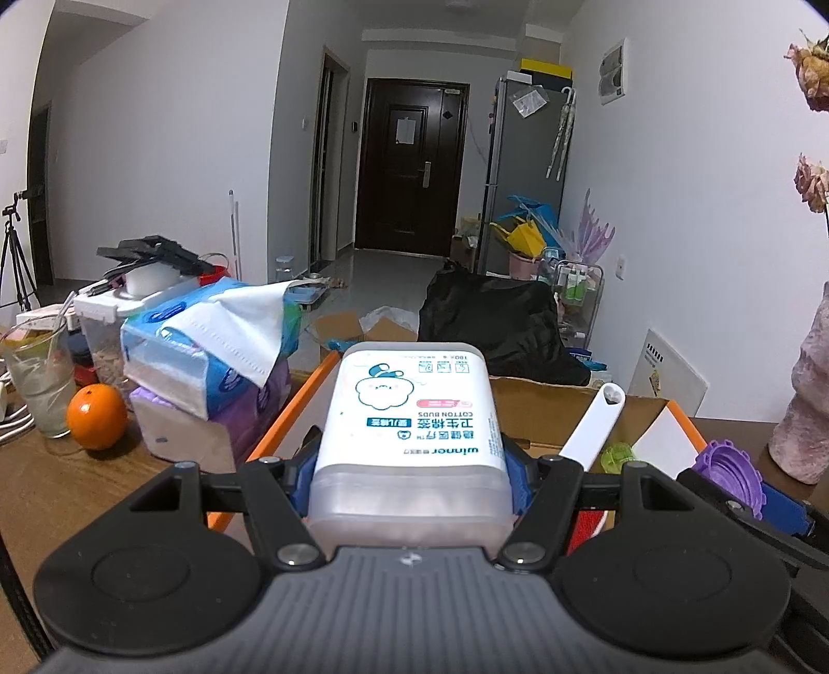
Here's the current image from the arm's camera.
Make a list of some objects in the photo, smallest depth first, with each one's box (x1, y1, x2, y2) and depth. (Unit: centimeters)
blue tissue pack: [121, 278, 302, 420]; 24.3 cm
orange fruit: [66, 384, 127, 450]; 25.6 cm
purple tissue pack: [130, 359, 291, 473]; 26.4 cm
white plastic tube: [560, 383, 626, 471]; 27.0 cm
orange cardboard box: [208, 353, 706, 530]; 35.0 cm
black bag: [418, 261, 590, 386]; 137.0 cm
gray refrigerator: [476, 77, 567, 275]; 248.4 cm

